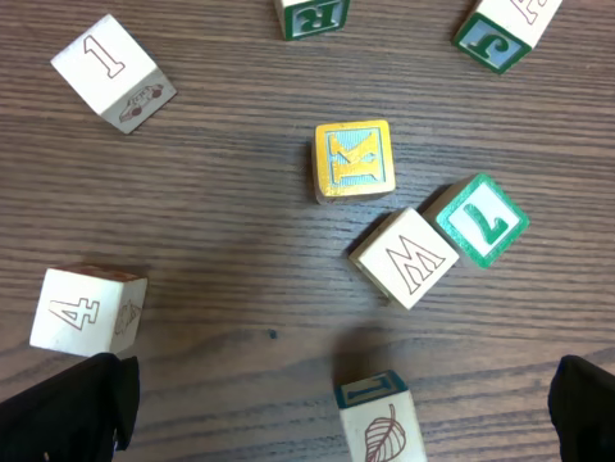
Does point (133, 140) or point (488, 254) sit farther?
point (133, 140)

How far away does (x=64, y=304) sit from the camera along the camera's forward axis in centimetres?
16.2

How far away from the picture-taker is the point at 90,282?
0.163 metres

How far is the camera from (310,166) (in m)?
0.197

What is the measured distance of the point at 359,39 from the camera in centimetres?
20.0

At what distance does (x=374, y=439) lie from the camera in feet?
0.530

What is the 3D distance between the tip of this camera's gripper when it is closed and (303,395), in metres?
0.106

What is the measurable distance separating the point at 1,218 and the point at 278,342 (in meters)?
0.137

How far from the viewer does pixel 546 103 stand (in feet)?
0.657

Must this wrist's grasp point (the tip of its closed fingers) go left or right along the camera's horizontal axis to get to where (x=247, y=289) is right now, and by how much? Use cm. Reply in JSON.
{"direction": "left", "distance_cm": 3.1}

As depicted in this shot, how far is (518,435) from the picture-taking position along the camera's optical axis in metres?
0.193

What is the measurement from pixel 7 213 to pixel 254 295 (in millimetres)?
117

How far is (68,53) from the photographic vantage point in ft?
0.546

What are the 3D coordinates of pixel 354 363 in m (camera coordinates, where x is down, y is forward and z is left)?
(0.062, 0.193, -0.022)

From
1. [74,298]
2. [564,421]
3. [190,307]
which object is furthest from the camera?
[190,307]

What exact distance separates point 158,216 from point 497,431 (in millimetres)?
189

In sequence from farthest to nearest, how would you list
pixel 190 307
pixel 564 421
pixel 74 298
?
pixel 190 307 > pixel 74 298 > pixel 564 421

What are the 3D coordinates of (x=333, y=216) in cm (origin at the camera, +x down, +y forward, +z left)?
(-0.7, 19.6, -1.3)

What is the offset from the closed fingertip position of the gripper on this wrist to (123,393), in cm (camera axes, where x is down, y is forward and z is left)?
(0.4, 0.5, 4.7)

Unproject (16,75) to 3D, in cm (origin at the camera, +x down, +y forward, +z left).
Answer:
(-7.2, 19.6, 13.4)

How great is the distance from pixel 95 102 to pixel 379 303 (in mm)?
147

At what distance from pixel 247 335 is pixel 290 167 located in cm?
8.0

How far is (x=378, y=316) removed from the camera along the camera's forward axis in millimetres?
194

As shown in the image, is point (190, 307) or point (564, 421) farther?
point (190, 307)

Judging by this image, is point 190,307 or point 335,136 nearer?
point 335,136

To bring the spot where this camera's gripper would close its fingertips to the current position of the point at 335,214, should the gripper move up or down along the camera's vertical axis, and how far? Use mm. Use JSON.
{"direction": "up", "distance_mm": 42}

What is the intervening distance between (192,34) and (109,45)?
0.147 ft
